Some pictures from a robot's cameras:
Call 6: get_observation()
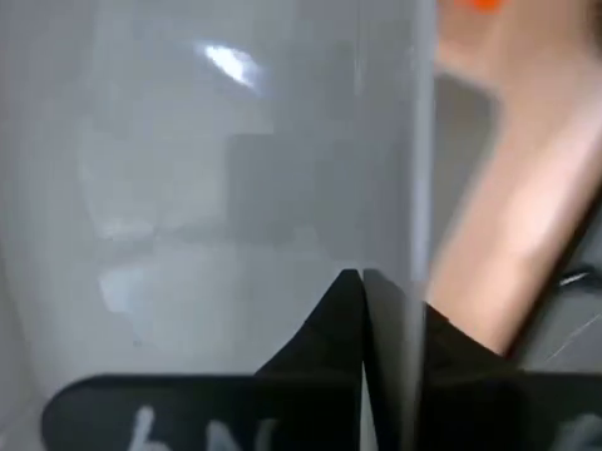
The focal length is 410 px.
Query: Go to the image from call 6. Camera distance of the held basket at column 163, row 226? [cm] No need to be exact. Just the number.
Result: 20
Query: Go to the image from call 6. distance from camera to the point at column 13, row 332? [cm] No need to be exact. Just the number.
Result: 22
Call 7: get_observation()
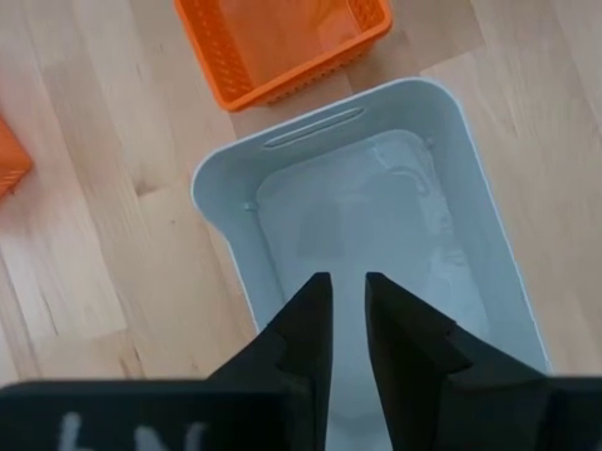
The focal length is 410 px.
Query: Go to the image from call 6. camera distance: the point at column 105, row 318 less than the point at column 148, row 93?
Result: no
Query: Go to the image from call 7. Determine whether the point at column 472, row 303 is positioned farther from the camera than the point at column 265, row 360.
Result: yes
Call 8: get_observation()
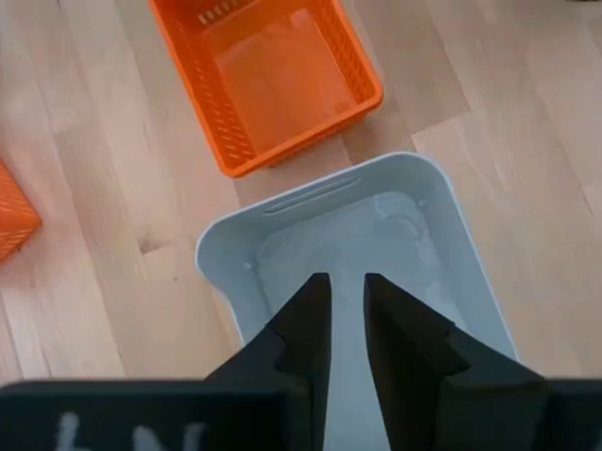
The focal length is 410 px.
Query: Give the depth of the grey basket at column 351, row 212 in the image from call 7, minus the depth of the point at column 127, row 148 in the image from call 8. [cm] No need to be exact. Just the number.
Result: -6
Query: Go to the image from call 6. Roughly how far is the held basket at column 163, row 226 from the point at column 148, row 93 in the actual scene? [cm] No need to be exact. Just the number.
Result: 6
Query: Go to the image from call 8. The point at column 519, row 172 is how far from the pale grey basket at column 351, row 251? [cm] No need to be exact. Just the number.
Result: 13
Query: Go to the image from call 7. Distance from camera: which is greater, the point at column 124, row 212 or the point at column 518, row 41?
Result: point at column 124, row 212
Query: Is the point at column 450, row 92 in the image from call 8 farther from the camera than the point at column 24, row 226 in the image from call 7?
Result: no
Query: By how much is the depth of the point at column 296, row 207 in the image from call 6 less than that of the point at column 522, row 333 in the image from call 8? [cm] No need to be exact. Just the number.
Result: 7
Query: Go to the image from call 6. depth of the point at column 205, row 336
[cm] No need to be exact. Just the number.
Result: 22
